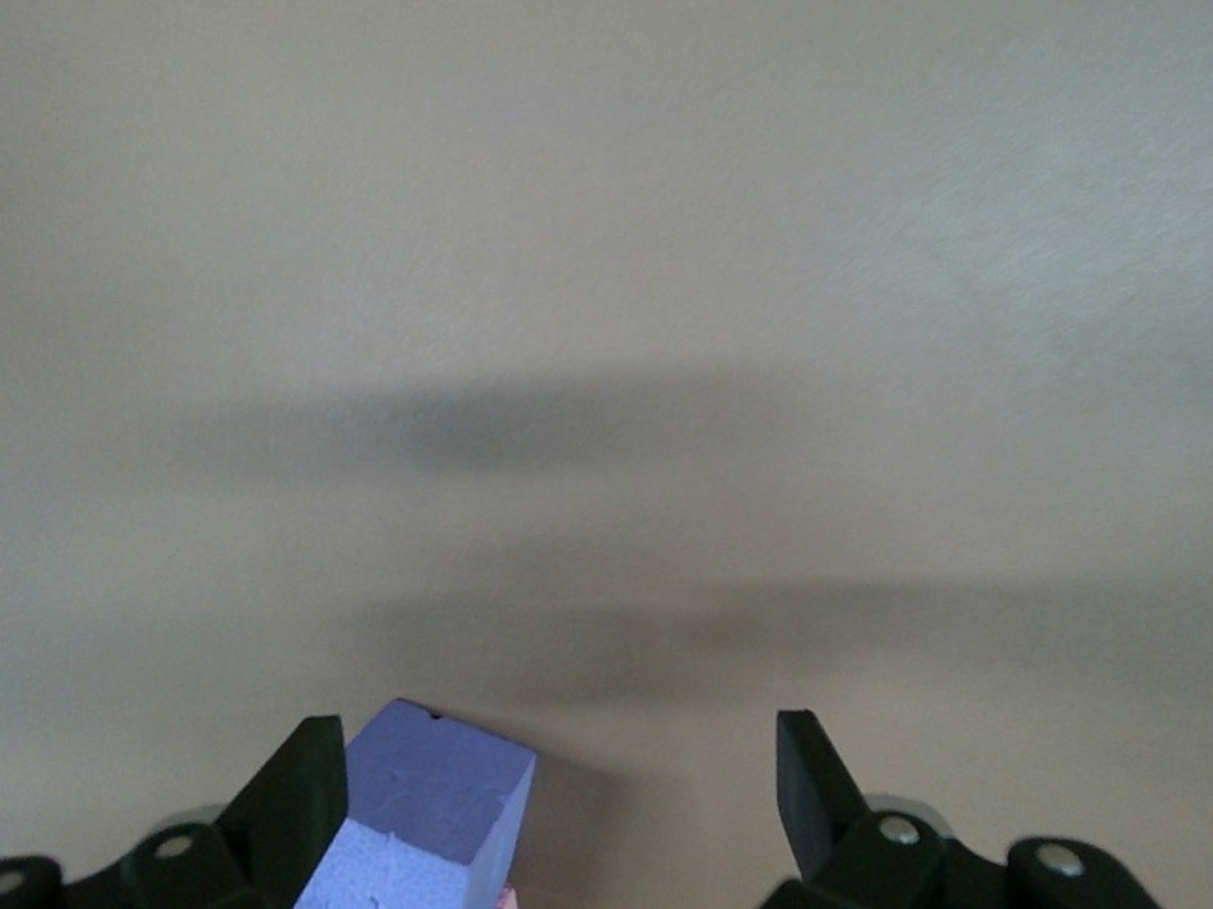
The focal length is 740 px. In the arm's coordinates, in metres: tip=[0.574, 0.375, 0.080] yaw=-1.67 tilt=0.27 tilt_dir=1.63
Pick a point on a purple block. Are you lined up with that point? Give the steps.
Purple block: pixel (440, 786)
Going straight down, the gripper lands at: (642, 599)
Gap right in the image ~ -0.058 m
Gap up in the image ~ -0.055 m
Image right, in the arm's axes = (cos(yaw), sin(yaw)) = (cos(-1.67), sin(-1.67)) = (-0.099, -0.995)
Image up, in the arm's axes = (-sin(yaw), cos(yaw)) = (0.995, -0.099)
Move = gap right * image right + gap up * image up = -0.058 * (-0.099, -0.995) + (-0.055) * (0.995, -0.099) = (-0.049, 0.063) m
Goal = tip + move = (0.574, 0.375) + (-0.049, 0.063) = (0.525, 0.438) m
Length of the move = sqrt((-0.049)**2 + 0.063**2) = 0.080 m
Lined up (within 0.02 m)? 0.080 >= 0.02, so no
